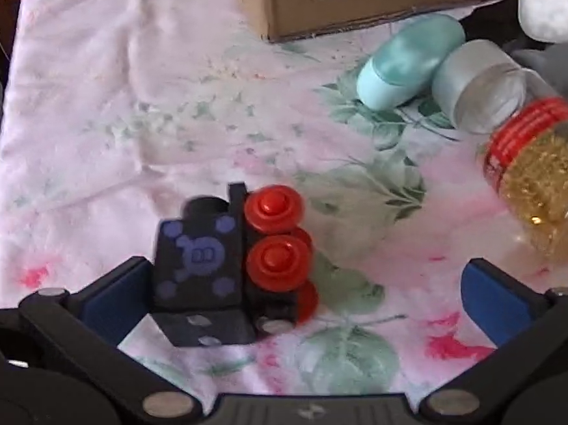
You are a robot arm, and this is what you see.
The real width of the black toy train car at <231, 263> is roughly 0.049 m.
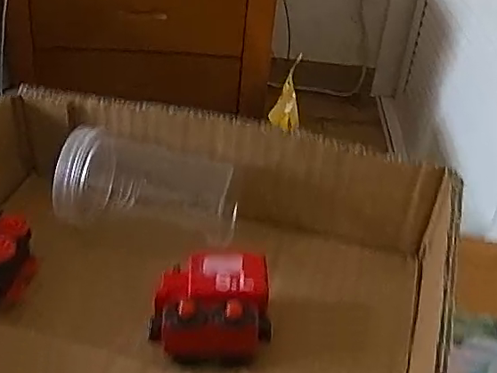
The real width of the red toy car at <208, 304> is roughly 0.050 m.
